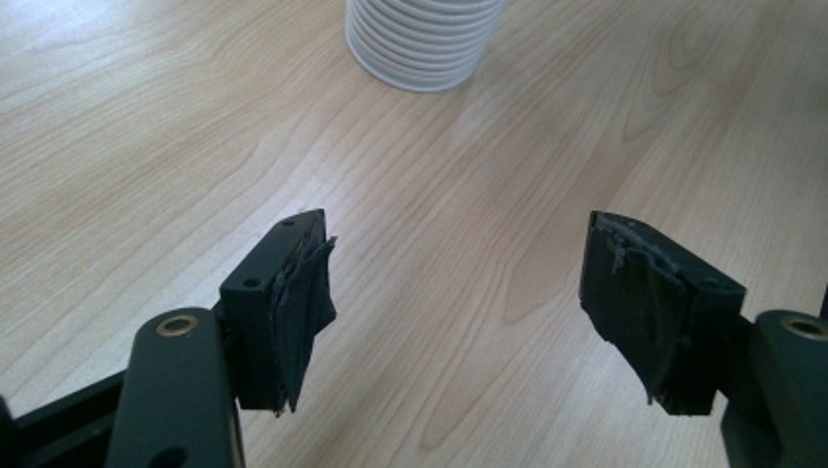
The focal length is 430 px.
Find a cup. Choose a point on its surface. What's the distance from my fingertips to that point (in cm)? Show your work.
Where the fingertips would meet: at (451, 241), depth ≈ 11.2 cm
Cup: at (418, 39), depth ≈ 18.2 cm
Ahead = object depth - fingertip depth = 18.2 - 11.2 = 7.0 cm
Right of the fingertips ≈ -0.8 cm
Down from the fingertips ≈ -8.6 cm
Straight-line distance = √(ahead² + right² + down²) = √(7.0² + (-0.8)² + (-8.6)²) = 11.1 cm
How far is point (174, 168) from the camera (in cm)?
17.0
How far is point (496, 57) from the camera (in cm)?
23.2
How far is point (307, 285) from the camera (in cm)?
8.7
